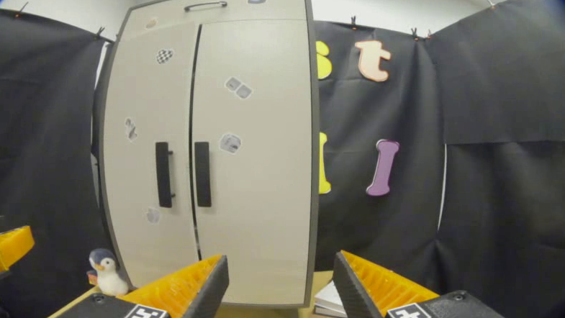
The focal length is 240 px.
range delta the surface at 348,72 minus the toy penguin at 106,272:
50.3 cm
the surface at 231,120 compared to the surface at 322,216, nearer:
the surface at 231,120
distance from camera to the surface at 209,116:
46.9 cm
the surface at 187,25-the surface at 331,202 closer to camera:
the surface at 187,25
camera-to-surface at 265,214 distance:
48.8 cm
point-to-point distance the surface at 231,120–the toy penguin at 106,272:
75.6 cm
